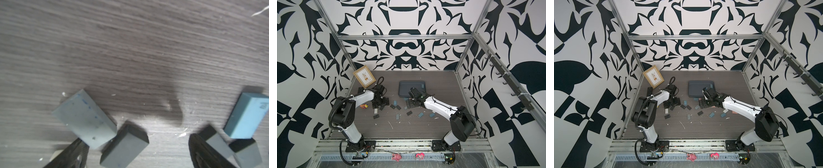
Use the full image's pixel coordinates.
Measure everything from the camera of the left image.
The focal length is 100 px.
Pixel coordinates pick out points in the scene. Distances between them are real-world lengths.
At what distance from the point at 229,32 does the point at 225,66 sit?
0.078ft

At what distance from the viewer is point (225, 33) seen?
0.073 metres

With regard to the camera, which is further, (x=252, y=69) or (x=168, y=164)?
(x=168, y=164)

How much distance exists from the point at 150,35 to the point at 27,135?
0.122 metres

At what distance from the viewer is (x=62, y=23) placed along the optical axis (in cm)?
6.2

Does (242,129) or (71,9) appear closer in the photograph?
(71,9)

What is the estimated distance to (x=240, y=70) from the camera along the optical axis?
3.37 inches

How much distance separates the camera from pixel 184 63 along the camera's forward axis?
79mm

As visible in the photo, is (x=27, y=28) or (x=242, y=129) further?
(x=242, y=129)

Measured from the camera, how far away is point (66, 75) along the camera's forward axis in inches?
2.91

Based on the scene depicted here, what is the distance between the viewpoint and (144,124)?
0.097 meters

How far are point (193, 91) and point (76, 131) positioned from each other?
97mm

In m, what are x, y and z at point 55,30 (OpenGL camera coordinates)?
(-0.047, 0.030, -0.063)

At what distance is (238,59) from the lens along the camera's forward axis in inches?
3.22

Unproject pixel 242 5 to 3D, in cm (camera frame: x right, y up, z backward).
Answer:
(7.4, 5.0, -6.7)

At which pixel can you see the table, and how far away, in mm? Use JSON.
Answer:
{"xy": [130, 48], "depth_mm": 71}

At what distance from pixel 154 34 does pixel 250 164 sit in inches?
7.37

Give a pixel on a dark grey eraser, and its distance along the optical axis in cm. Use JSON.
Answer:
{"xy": [124, 148], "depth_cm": 9.2}

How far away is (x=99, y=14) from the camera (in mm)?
62
